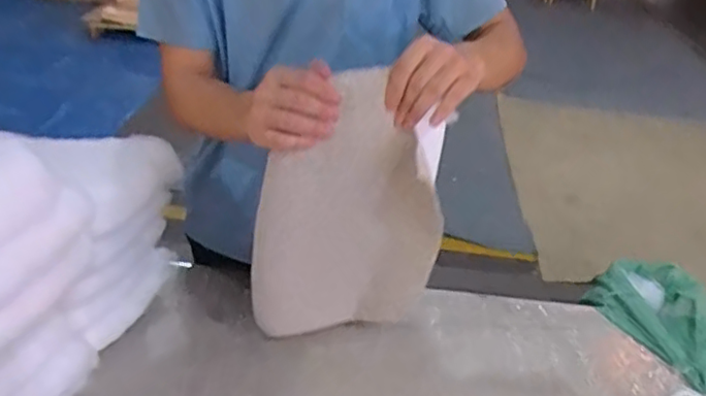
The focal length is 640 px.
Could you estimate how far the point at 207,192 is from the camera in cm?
107.7

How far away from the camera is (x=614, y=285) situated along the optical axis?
3.770 feet

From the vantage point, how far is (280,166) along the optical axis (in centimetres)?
70.8

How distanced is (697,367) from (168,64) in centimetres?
90.2

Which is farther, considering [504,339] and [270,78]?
[504,339]

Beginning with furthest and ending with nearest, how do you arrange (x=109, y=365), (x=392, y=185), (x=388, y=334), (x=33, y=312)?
(x=388, y=334), (x=109, y=365), (x=392, y=185), (x=33, y=312)

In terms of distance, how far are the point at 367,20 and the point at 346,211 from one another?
294 millimetres

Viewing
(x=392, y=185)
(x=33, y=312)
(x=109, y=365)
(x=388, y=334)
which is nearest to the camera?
(x=33, y=312)

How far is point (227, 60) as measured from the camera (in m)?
0.915

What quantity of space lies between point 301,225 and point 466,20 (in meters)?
0.392

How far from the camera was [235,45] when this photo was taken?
2.967 ft

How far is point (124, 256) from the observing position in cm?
88.4

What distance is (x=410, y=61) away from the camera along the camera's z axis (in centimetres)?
71.5

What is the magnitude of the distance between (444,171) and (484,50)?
2118 millimetres

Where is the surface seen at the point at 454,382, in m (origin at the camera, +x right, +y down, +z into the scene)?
(0.148, 0.268, 0.938)

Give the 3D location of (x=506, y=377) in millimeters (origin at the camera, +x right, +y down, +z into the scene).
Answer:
(226, 266, 952)

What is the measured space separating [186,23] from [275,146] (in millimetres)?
363

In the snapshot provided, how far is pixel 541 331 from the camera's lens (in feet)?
3.402

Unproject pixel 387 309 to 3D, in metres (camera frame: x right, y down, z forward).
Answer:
(0.049, 0.158, 0.910)

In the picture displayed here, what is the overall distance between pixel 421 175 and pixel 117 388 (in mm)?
510

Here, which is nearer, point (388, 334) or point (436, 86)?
point (436, 86)

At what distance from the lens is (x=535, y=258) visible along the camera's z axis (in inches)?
104.31
